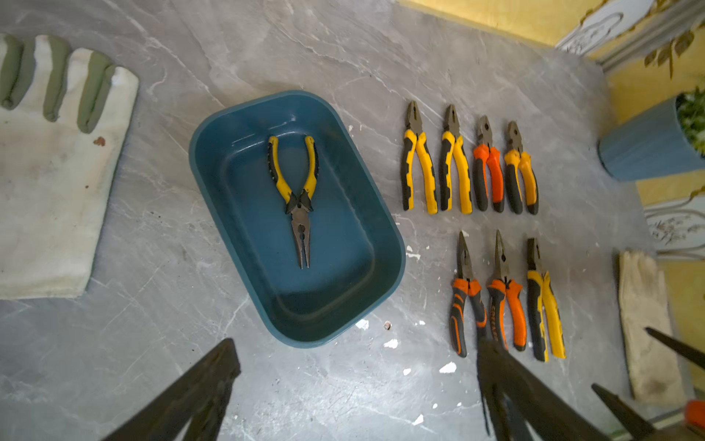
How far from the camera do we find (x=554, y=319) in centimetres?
38.6

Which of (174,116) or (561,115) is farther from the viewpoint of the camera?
(561,115)

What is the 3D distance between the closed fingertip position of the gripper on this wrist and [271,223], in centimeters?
23.4

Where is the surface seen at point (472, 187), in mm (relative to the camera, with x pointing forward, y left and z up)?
(410, -196, 40)

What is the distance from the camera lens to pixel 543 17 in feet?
1.76

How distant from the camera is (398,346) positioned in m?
0.32

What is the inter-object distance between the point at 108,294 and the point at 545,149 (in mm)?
699

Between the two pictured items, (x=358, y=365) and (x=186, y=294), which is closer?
(x=186, y=294)

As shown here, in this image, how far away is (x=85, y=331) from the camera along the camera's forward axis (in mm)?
236

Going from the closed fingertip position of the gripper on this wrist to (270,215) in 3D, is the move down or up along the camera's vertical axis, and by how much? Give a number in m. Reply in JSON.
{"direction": "up", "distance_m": 0.048}

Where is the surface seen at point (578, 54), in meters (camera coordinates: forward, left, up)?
(0.614, -0.561, 0.371)

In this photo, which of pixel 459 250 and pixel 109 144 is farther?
pixel 459 250

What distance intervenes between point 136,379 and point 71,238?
145mm

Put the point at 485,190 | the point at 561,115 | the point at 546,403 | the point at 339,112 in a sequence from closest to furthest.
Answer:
the point at 546,403, the point at 339,112, the point at 485,190, the point at 561,115

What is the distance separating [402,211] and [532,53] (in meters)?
0.50

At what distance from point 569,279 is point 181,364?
587mm

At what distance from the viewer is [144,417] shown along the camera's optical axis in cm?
6.3

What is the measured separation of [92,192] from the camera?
0.25m

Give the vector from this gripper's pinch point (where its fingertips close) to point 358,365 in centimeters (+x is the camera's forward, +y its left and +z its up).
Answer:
(20.7, -0.5, -12.4)

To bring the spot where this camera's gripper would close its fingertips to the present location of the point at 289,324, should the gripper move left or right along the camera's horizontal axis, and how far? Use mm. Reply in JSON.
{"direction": "left", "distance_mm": 73}

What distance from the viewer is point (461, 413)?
12.88 inches

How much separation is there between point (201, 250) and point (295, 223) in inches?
4.21

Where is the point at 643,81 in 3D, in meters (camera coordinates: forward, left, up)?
(0.595, -0.701, 0.301)

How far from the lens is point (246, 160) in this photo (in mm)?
311

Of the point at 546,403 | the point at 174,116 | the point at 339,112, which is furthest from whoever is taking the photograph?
the point at 339,112

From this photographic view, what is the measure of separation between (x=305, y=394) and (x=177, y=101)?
362mm

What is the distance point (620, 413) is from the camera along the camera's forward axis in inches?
6.46
